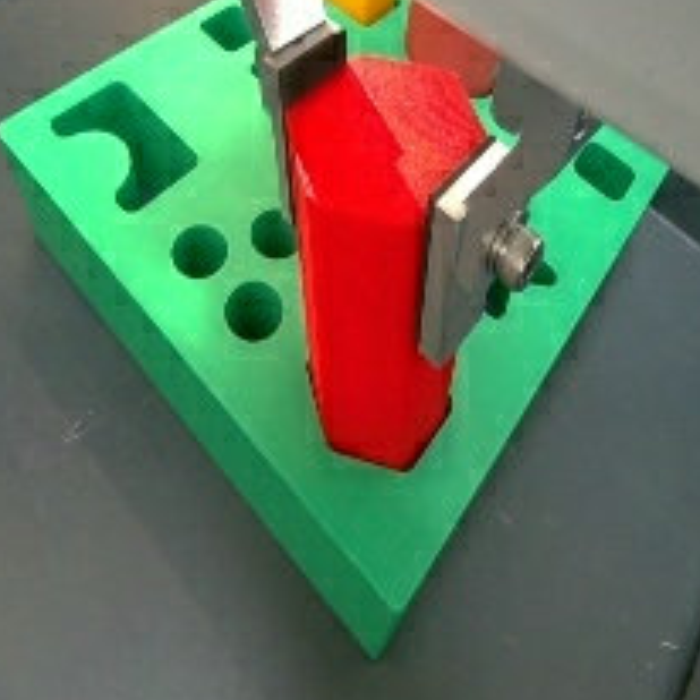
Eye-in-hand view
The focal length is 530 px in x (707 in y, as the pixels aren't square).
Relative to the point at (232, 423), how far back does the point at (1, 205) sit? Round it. 4 inches
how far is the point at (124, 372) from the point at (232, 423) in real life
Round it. 3 inches
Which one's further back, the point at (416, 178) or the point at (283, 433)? the point at (283, 433)
